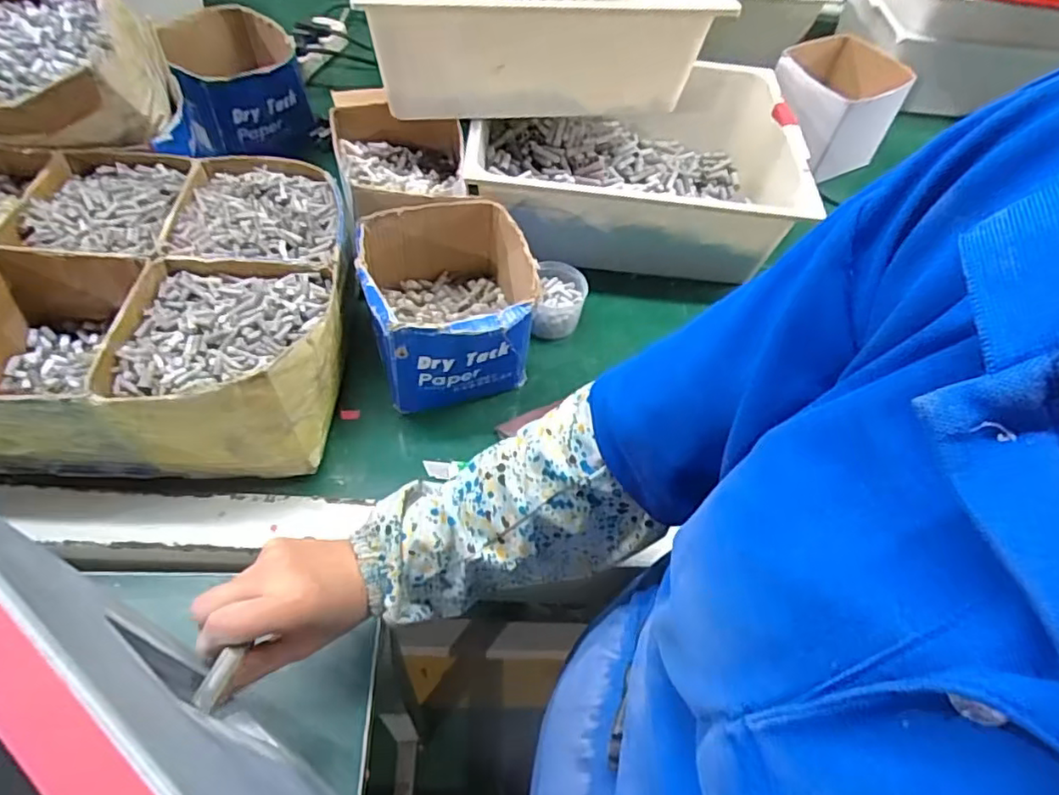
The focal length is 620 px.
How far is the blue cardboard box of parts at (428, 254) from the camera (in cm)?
56.7
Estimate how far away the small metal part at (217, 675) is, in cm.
29.9
